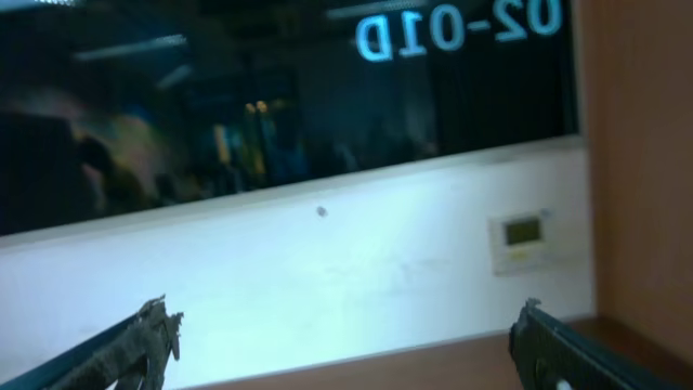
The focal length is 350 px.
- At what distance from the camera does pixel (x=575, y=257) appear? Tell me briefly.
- The camera is 75 centimeters from pixel (x=575, y=257).
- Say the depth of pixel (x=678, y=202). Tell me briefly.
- Pixel (x=678, y=202) sits about 57 centimeters away.
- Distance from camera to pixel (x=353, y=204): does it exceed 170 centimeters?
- No.
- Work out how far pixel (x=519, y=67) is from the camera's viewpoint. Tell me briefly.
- Maybe 74 centimeters.
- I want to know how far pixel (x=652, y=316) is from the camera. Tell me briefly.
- Roughly 65 centimeters from the viewpoint.
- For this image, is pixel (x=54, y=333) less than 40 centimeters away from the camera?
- No.
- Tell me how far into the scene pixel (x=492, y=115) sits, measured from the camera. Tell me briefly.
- 76 centimeters from the camera.
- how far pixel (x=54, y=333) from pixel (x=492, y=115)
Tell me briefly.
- 103 centimeters
